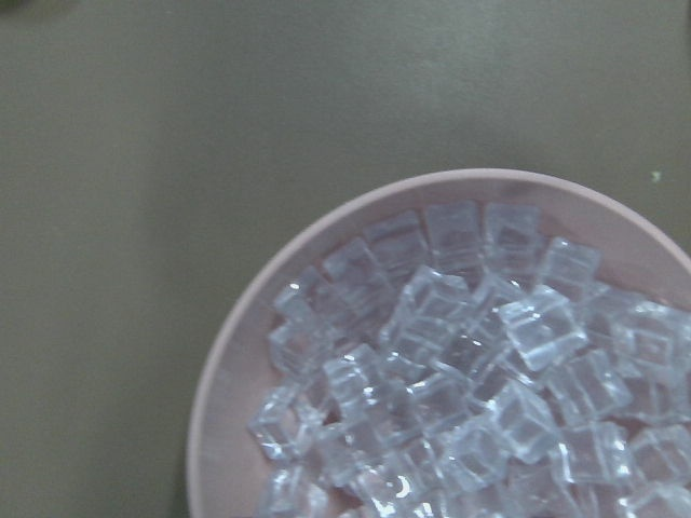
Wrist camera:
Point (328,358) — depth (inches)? Its depth is about 8.8 inches.
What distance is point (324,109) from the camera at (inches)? Point (324,109) sits about 10.6 inches away.
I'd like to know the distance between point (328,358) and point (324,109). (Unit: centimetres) Just about 13.4 centimetres.
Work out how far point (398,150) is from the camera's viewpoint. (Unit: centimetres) Roughly 27.1 centimetres.
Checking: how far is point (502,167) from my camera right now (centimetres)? Roughly 27.3 centimetres from the viewpoint.
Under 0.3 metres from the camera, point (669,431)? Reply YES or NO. YES
